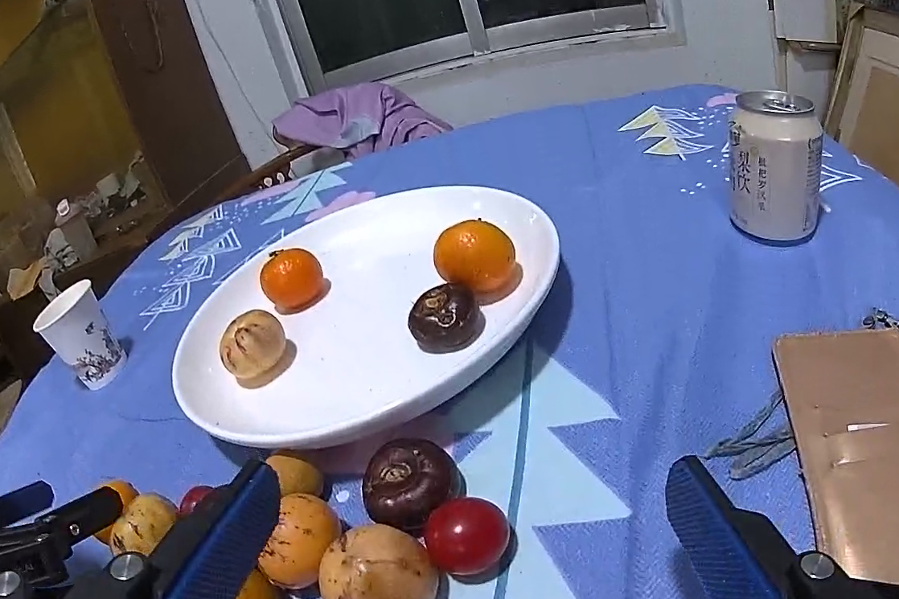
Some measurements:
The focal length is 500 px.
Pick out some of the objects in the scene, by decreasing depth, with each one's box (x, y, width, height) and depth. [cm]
1. purple cloth: [273, 83, 178, 77], 107.2 cm
2. white paper cup: [33, 280, 93, 110], 32.3 cm
3. white oval plate: [172, 187, 388, 261], 27.4 cm
4. dark brown water chestnut: [408, 283, 74, 69], 25.7 cm
5. beverage can: [729, 90, 94, 153], 23.9 cm
6. yellow round fruit: [267, 453, 57, 43], 20.5 cm
7. dark brown water chestnut: [362, 438, 93, 95], 19.3 cm
8. yellow round fruit: [258, 494, 83, 95], 17.0 cm
9. red cherry tomato: [424, 498, 87, 78], 16.1 cm

